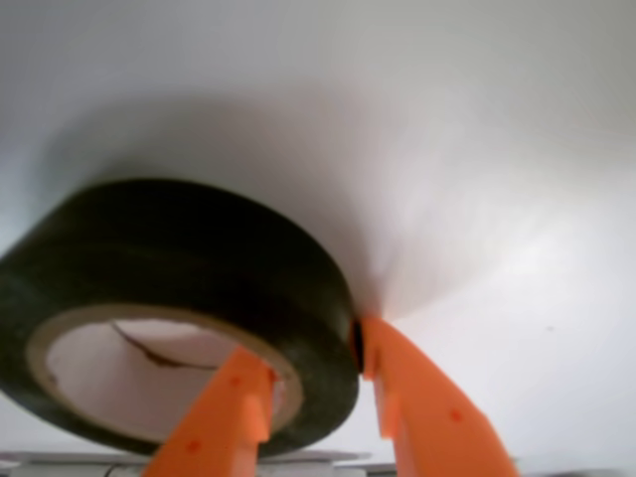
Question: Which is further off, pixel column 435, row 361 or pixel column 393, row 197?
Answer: pixel column 435, row 361

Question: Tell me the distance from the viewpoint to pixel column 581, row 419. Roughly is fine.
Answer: 4 in

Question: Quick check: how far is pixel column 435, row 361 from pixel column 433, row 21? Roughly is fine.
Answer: 3 in

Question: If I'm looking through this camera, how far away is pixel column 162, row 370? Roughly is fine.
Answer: 3 in

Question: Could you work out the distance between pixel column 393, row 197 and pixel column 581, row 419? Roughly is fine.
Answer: 4 in

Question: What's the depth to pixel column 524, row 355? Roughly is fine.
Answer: 3 in

